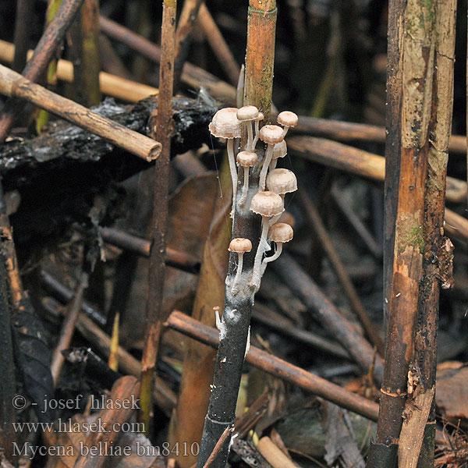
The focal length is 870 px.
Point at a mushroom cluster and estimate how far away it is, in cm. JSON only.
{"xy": [267, 182], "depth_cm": 21.9}
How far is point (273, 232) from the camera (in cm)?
22.1
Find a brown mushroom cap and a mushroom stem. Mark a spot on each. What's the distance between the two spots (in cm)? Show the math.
Brown mushroom cap: at (267, 203), depth ≈ 21.2 cm
Mushroom stem: at (232, 172), depth ≈ 22.2 cm
Gap in the image plane ≈ 1.2 cm
Depth gap = 22.2 - 21.2 = 1.0 cm
Distance = √(gap in the image plane² + depth gap²) = √(1.2² + 1.0²) = 1.6 cm
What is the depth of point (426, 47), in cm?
21.7
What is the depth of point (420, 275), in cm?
23.1
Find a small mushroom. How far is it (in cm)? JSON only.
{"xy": [228, 132], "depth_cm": 21.6}
